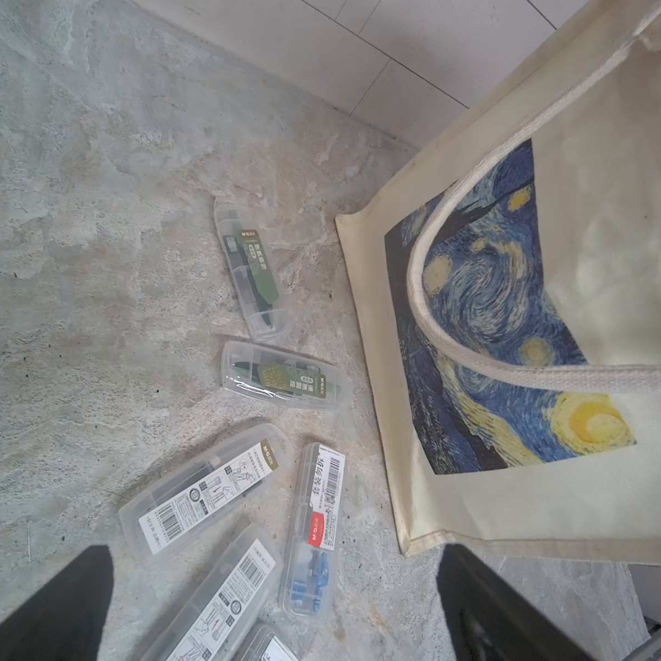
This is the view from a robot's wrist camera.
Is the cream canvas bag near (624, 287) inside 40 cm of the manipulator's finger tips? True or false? true
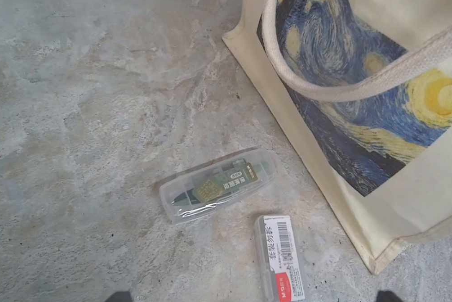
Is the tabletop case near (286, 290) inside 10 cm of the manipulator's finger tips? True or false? false
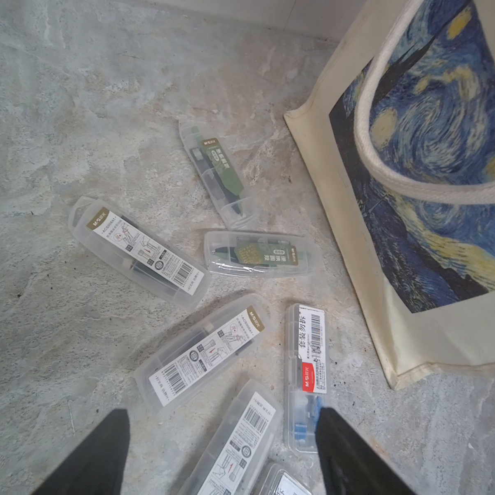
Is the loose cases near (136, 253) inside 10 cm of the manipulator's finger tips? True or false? false
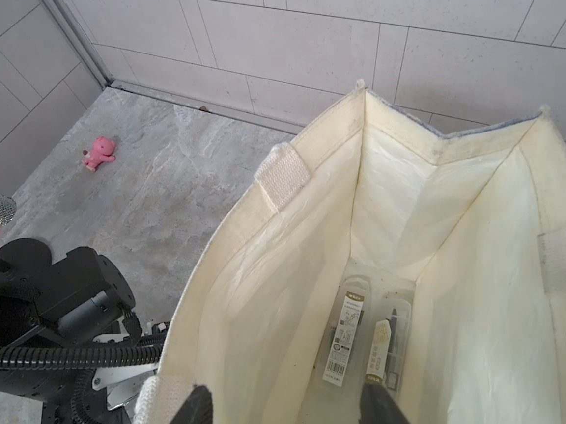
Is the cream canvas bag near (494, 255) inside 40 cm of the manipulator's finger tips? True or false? true
